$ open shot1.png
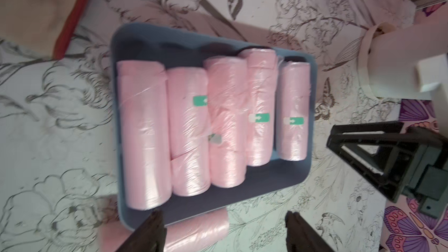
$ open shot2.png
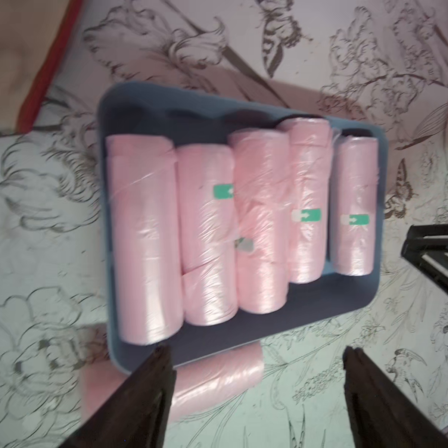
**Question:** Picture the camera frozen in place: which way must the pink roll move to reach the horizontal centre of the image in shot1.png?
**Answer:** Right.

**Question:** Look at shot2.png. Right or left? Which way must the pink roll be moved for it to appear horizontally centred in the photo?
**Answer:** Right.

